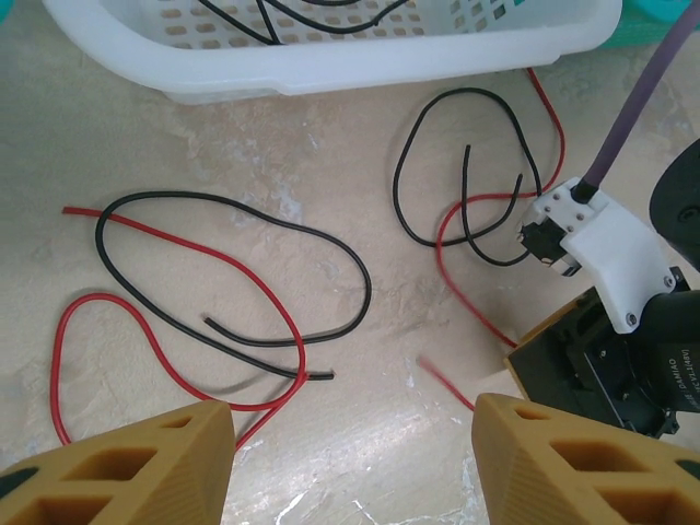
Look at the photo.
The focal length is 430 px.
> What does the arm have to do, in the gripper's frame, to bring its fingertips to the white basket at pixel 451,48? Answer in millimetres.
Right: 41 mm / up: 73 mm / forward: 124 mm
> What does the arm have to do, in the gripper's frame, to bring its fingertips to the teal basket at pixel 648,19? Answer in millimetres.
Right: 169 mm / up: 89 mm / forward: 208 mm
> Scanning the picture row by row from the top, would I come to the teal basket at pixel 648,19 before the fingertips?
Yes
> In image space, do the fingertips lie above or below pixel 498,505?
Above
